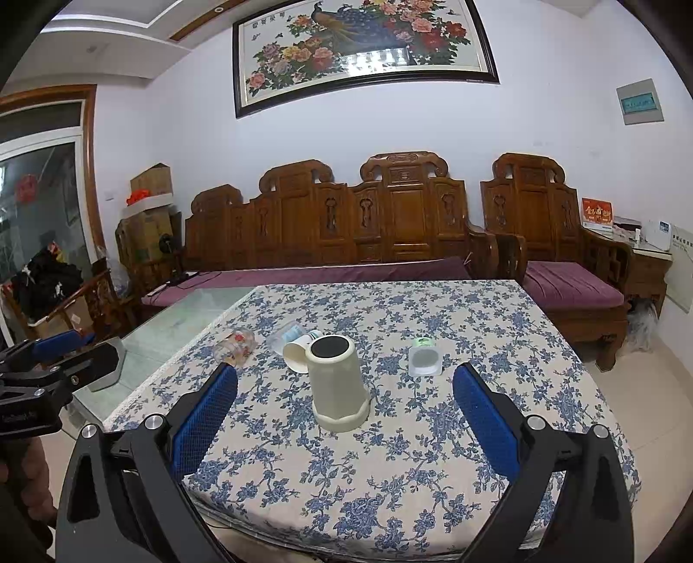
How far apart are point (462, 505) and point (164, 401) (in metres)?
0.569

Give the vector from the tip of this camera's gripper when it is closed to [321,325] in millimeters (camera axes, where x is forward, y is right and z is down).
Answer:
(564, -65, 52)

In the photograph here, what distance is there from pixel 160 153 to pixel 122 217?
27.82 inches

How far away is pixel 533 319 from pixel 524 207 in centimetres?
107.0

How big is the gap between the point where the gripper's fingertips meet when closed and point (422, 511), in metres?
0.263

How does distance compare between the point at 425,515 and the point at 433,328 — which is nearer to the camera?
the point at 425,515

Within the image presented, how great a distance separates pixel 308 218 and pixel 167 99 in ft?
6.487

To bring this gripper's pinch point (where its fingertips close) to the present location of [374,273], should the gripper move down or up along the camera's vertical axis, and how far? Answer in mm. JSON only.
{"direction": "up", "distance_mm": 129}

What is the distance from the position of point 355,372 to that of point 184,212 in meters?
2.290

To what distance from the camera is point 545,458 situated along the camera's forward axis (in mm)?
48

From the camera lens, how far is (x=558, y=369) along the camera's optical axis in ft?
1.277

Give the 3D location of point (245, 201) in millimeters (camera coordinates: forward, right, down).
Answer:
(1781, -730, -662)

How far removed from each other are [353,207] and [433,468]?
4.861 ft

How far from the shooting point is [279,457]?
0.332 metres

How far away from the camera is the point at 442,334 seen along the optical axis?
0.587 metres

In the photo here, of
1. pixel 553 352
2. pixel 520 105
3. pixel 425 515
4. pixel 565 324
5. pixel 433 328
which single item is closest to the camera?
pixel 425 515

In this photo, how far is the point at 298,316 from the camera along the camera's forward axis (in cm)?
76.2

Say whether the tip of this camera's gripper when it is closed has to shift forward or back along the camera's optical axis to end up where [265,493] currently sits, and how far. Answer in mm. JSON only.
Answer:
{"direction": "forward", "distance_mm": 142}

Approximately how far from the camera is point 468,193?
1402mm

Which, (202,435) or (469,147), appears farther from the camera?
(469,147)

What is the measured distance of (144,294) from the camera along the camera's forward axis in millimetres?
1558

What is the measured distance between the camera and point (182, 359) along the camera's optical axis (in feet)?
1.933

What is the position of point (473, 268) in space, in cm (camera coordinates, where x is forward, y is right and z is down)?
(116.5, 61.0, -11.3)

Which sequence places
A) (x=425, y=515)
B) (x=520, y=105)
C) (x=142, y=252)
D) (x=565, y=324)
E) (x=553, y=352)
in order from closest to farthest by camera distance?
(x=425, y=515) < (x=553, y=352) < (x=565, y=324) < (x=520, y=105) < (x=142, y=252)

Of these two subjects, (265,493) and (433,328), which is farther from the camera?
(433,328)

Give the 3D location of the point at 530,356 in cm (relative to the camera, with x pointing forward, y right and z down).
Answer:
(44.9, 38.8, 13.4)

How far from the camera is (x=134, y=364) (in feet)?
1.883
